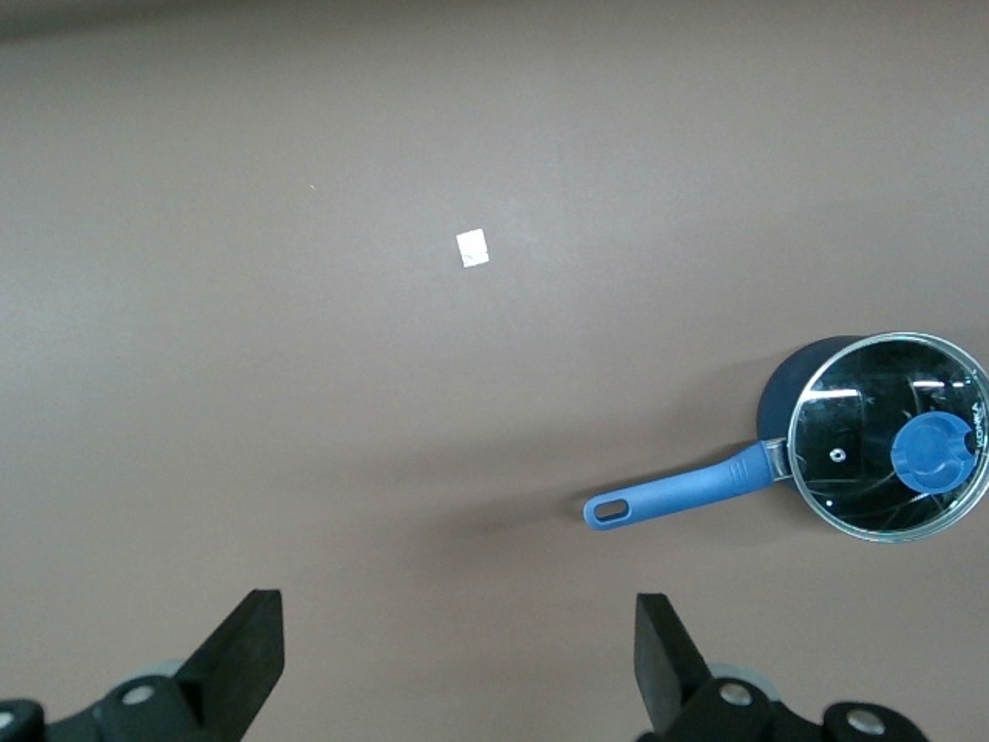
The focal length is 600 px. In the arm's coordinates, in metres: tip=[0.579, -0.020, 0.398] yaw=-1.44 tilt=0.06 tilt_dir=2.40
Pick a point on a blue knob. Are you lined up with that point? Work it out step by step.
Blue knob: at (932, 456)
Where the gripper would land: (507, 390)
Error right in the image ≈ 0.315 m
Error up in the image ≈ -0.034 m
Image right, in the arm's axes = (cos(yaw), sin(yaw)) = (cos(-1.44), sin(-1.44)) = (0.130, -0.991)
Image up, in the arm's axes = (-sin(yaw), cos(yaw)) = (0.991, 0.130)
Move = error right × image right + error up × image up = 0.315 × (0.130, -0.991) + (-0.034) × (0.991, 0.130) = (0.007, -0.317) m
New position = tip + move = (0.579, -0.020) + (0.007, -0.317) = (0.586, -0.337) m
Distance to move = √(0.007² + (-0.317)²) = 0.317 m
Lined up (within 0.02 m)? 0.317 ≥ 0.02, so no
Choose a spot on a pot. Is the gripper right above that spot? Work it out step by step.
Pot: at (870, 421)
Where the gripper would land: (507, 390)
Error right in the image ≈ 0.293 m
Error up in the image ≈ -0.015 m
Image right, in the arm's axes = (cos(yaw), sin(yaw)) = (cos(-1.44), sin(-1.44)) = (0.130, -0.991)
Image up, in the arm's axes = (-sin(yaw), cos(yaw)) = (0.991, 0.130)
Move = error right × image right + error up × image up = 0.293 × (0.130, -0.991) + (-0.015) × (0.991, 0.130) = (0.023, -0.292) m
New position = tip + move = (0.579, -0.020) + (0.023, -0.292) = (0.602, -0.312) m
Distance to move = √(0.023² + (-0.292)²) = 0.293 m
Lined up (within 0.02 m)? 0.293 ≥ 0.02, so no
